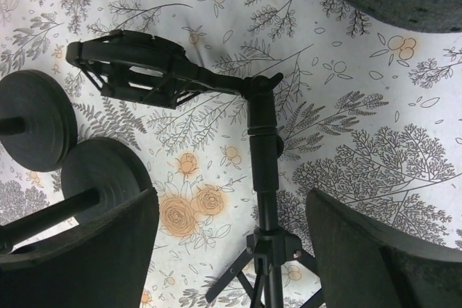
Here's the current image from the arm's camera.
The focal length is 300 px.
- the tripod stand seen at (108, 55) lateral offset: Left: 0.068 m.
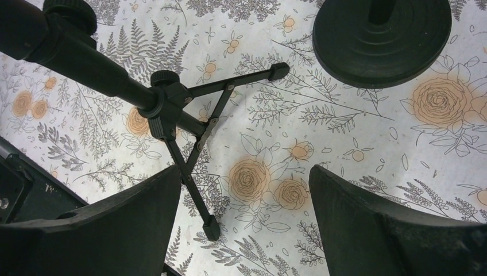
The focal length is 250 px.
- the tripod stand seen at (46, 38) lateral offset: Left: 0.079 m.
